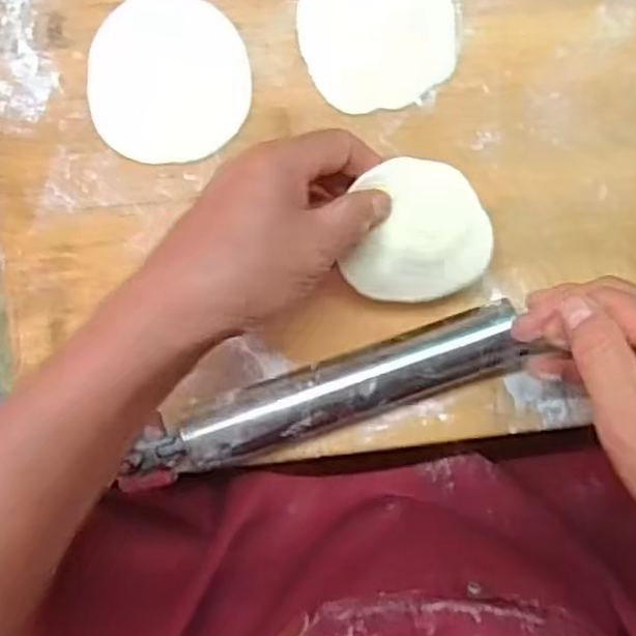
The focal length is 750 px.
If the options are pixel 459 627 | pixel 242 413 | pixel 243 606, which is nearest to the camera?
pixel 459 627

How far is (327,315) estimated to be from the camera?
0.457 meters

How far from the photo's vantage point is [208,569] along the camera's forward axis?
0.472 metres

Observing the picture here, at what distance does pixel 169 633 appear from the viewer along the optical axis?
0.446 metres

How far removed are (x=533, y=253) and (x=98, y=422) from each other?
0.267 m

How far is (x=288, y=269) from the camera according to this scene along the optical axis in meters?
0.351

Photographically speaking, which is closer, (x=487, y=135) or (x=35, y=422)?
(x=35, y=422)

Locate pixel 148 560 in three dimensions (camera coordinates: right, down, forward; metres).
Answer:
(-0.098, 0.142, 0.477)

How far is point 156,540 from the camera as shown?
1.595 feet

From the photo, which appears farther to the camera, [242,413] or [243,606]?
[243,606]

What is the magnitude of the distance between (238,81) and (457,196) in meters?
0.146

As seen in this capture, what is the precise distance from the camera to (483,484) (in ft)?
1.798

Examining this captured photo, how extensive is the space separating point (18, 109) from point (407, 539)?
1.146ft

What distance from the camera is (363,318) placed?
0.457 metres

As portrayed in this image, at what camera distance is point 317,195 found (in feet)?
1.363

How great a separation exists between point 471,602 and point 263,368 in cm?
17.6

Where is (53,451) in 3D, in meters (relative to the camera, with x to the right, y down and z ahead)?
(-0.103, 0.051, 0.319)

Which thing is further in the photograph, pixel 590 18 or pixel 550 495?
pixel 550 495

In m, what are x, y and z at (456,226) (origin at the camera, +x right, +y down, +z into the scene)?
(0.077, -0.051, 0.410)

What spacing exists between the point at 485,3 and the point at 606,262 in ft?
0.571

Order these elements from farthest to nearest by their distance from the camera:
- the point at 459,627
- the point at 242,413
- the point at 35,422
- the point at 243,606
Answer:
the point at 243,606 → the point at 242,413 → the point at 459,627 → the point at 35,422

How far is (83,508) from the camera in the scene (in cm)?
33.9

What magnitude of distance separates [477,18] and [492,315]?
0.177 m
